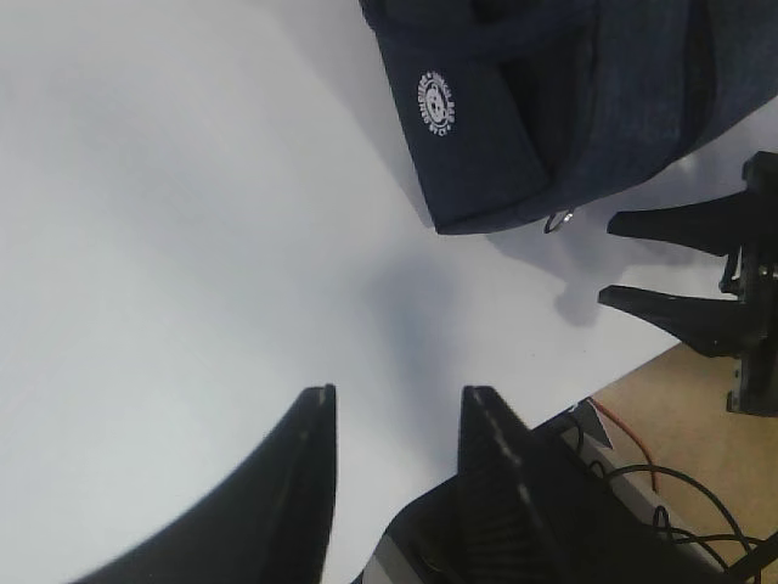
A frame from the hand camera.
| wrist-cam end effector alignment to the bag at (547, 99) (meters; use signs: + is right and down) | 0.063, -0.053 |
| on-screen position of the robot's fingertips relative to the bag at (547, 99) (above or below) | below |
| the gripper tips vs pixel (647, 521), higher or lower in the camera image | higher |
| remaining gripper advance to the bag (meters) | 0.163 |
